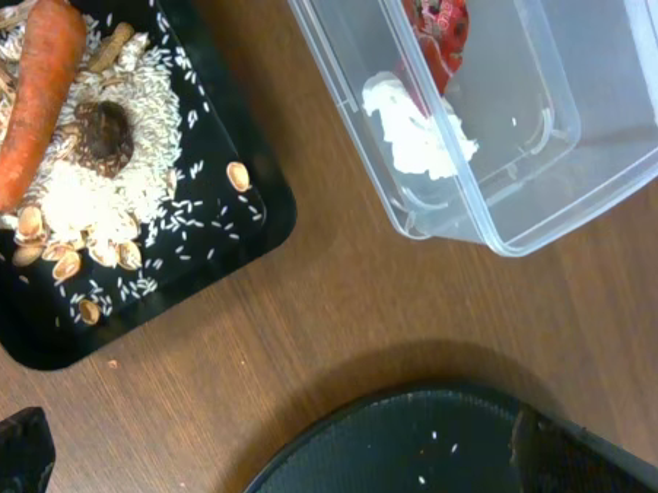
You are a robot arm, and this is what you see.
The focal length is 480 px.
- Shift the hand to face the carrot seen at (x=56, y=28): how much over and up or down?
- 12.6 centimetres to the left, 7.5 centimetres up
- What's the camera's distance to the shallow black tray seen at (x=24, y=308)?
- Approximately 29.1 centimetres
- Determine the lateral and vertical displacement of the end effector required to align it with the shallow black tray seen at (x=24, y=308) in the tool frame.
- 16.2 centimetres to the left, 8.1 centimetres down
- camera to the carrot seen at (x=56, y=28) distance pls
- Approximately 25.8 centimetres
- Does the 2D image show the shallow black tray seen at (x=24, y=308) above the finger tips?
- Yes
